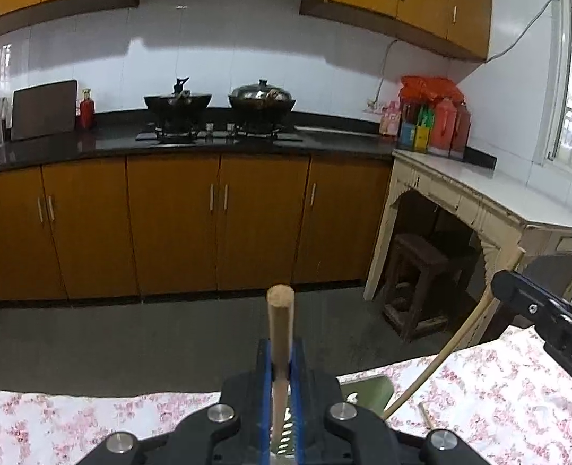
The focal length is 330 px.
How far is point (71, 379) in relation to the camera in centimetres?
97.2

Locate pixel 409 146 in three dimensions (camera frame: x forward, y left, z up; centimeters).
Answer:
(185.1, -75.1, 53.7)

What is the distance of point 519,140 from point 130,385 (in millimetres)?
2267

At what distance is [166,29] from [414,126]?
1555 mm

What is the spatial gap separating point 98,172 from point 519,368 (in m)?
1.48

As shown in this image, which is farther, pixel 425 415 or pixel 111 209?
pixel 111 209

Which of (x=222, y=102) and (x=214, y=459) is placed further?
(x=222, y=102)

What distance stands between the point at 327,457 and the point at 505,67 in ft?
7.25

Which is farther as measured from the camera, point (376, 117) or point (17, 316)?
point (376, 117)

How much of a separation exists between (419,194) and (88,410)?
63.38 inches

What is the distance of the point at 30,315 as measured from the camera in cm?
122.6

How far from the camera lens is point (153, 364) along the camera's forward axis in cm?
113.9

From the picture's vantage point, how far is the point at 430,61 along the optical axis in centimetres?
189.6

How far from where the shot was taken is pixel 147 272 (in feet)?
4.62

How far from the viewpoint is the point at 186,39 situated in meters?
1.49

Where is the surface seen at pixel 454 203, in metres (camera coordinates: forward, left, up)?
(1.069, -0.607, 0.118)

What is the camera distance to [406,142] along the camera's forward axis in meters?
1.90

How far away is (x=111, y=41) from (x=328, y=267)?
173.3 centimetres

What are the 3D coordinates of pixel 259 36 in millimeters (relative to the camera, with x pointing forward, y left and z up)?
(1597, 140, 1107)

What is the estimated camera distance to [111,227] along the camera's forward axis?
1.26m

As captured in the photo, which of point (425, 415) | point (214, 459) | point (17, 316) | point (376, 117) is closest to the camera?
point (214, 459)

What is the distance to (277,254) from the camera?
156.7 centimetres

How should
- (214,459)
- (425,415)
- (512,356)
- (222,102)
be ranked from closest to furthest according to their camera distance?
(214,459), (425,415), (512,356), (222,102)
